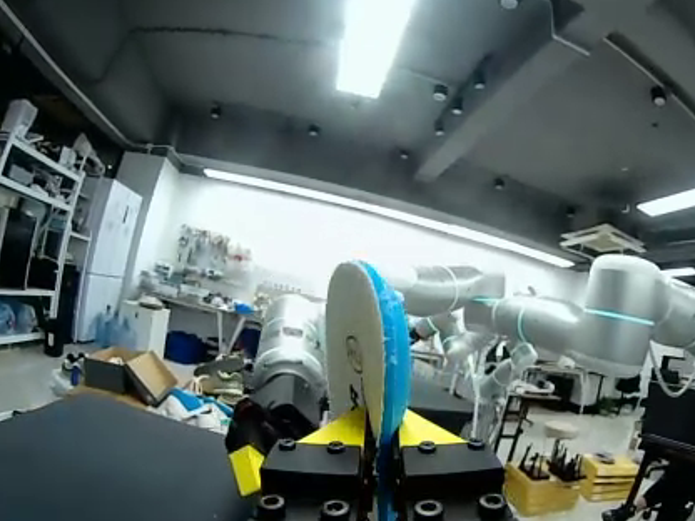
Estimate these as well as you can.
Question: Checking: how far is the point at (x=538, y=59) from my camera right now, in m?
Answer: 1.871 m

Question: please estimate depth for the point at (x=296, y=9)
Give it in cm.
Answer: 239.5 cm

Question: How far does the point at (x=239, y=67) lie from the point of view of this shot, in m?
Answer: 3.333 m

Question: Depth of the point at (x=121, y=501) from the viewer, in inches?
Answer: 13.1 in

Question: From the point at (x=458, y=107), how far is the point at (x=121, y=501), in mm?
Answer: 3574 mm

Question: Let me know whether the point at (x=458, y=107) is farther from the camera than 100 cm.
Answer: yep

